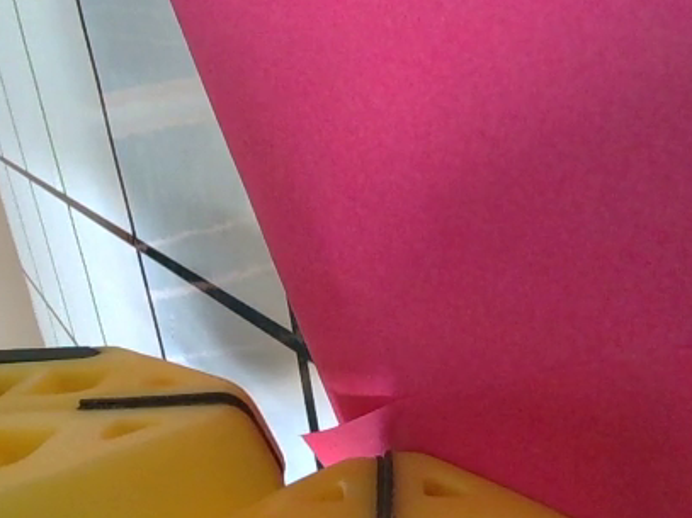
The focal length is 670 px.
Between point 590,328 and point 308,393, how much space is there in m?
0.072

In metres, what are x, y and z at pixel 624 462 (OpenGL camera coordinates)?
(0.025, -0.019, -0.061)

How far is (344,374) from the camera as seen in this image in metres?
0.102

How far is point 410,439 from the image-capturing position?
0.293 ft

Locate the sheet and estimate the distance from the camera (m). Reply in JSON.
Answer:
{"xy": [558, 140], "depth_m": 0.057}

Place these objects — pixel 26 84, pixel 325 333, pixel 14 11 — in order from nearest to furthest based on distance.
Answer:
pixel 325 333 < pixel 14 11 < pixel 26 84

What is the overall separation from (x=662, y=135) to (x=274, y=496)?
0.057 metres

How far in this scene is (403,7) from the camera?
69mm

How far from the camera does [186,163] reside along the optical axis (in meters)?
0.143

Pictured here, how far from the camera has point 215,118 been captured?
0.122 m

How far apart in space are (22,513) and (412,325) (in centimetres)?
4.7

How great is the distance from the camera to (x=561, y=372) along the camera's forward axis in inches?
2.54

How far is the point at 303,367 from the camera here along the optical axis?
121 millimetres

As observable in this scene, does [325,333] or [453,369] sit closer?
[453,369]

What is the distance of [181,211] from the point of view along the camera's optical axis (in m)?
0.156

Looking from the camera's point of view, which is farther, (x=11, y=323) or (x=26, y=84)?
(x=11, y=323)

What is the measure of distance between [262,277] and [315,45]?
5.2 cm

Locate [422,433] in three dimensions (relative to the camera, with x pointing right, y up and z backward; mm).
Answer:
(10, -23, -87)
